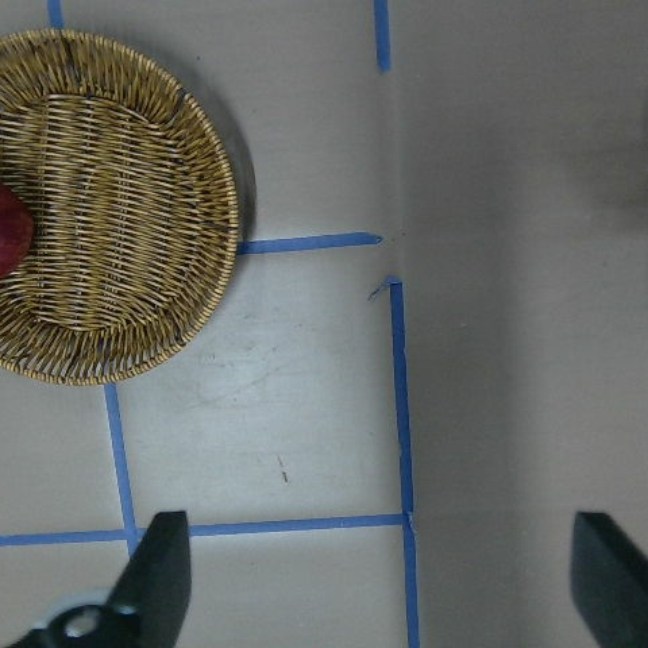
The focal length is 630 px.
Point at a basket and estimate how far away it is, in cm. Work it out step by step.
Location: (112, 154)
Edges: (28, 32), (108, 381)
Size in the image = √((108 - 28)² + (381 - 32)²) = 358 px
Actual size ≈ 25.1 cm
Distance = focal length · actual size / size in the image = 630 · 25.1 / 358 = 44.2 cm
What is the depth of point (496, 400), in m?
0.516
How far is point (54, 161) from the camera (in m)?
0.476
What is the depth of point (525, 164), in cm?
47.5
